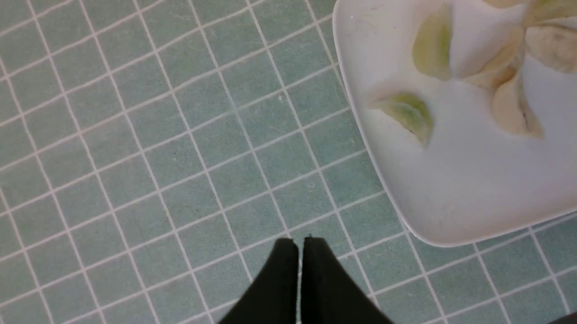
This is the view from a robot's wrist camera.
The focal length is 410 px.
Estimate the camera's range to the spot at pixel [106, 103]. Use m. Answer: About 0.374 m
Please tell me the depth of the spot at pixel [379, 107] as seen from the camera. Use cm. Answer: About 34.1 cm
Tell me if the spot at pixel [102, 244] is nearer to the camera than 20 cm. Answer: No
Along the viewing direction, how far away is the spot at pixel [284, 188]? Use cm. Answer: About 35.9 cm
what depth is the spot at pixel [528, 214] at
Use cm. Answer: About 33.4 cm
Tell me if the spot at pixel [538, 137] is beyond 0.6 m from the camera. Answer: No
